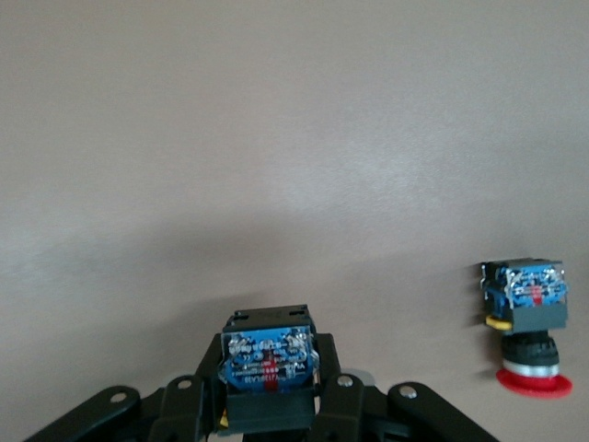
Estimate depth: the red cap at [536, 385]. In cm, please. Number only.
20.8

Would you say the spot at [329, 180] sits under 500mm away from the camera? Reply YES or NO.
YES.

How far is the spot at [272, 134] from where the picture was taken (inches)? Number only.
9.0

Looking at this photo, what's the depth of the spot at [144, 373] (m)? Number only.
0.233

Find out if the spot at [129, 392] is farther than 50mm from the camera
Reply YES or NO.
YES.

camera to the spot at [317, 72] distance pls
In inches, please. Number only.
9.0

